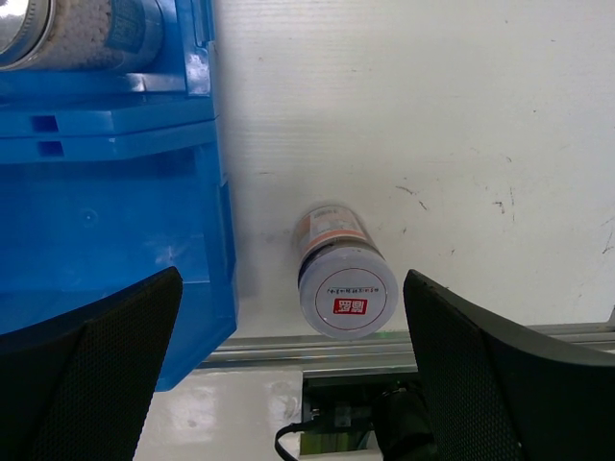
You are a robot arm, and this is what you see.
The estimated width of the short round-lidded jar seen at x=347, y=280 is six centimetres.
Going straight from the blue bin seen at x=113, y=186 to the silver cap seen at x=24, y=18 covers eighteen centimetres.
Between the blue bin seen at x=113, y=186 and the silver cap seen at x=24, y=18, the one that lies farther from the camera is the blue bin.
